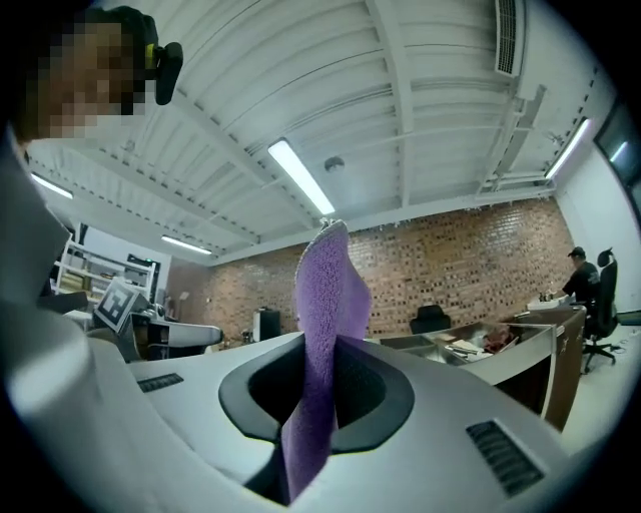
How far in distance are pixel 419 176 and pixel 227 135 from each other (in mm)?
4129

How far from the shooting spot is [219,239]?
18.949 ft

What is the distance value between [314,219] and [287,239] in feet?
3.768

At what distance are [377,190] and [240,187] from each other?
11.361ft

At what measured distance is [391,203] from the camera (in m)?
3.829

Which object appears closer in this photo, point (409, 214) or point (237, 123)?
point (237, 123)

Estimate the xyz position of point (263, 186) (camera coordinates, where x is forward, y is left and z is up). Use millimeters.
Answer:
(3168, 1087, 1616)

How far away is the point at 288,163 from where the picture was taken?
7.072 feet

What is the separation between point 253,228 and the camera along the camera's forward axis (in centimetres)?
529.8

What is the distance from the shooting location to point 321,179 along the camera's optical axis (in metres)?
3.284

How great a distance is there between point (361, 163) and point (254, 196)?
2.763m

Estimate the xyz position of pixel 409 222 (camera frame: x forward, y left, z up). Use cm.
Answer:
(353.1, -255.0, 92.5)

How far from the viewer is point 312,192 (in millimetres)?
2783

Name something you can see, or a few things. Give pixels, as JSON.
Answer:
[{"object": "cloth", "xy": [326, 330]}]

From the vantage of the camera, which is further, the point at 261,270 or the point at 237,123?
the point at 261,270

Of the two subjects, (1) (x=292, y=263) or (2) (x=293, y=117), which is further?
(1) (x=292, y=263)

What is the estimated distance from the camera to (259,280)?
519.9cm

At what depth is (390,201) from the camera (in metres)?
3.801
